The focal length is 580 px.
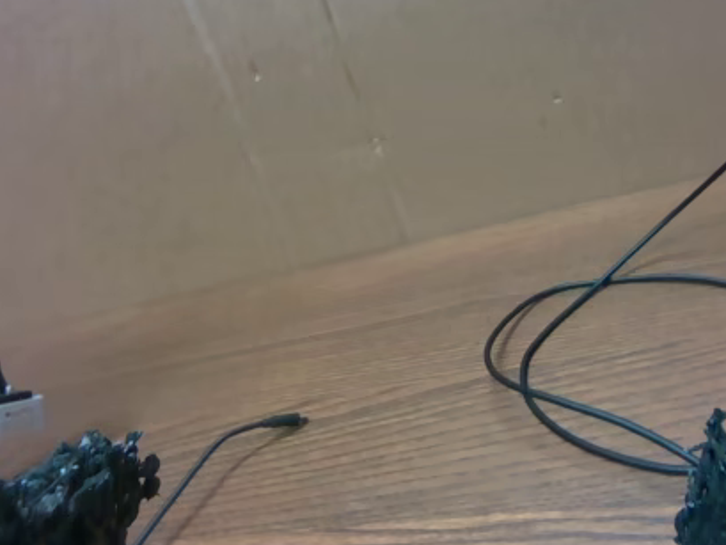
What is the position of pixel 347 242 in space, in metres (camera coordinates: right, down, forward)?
(-0.017, -0.036, 0.680)

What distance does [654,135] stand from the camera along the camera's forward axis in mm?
538

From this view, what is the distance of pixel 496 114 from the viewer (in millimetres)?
569

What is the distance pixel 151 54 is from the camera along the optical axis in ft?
2.070

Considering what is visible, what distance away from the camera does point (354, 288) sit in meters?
0.604

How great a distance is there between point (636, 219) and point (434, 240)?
0.704 feet

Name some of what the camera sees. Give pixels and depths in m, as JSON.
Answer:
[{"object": "cardboard wall", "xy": [386, 63], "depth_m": 0.574}]

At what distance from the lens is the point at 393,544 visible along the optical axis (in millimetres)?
310

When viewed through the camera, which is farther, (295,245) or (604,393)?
(295,245)

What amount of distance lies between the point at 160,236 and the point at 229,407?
325mm

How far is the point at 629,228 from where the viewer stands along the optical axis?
50.3cm

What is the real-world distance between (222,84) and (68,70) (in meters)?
0.182

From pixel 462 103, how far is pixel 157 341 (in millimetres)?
423

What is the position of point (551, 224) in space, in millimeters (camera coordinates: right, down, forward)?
(191, -49, 568)

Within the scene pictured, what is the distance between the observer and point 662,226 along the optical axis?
47.9cm

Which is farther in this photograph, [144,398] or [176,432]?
[144,398]

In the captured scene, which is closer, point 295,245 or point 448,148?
point 448,148

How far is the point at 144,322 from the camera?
740 mm
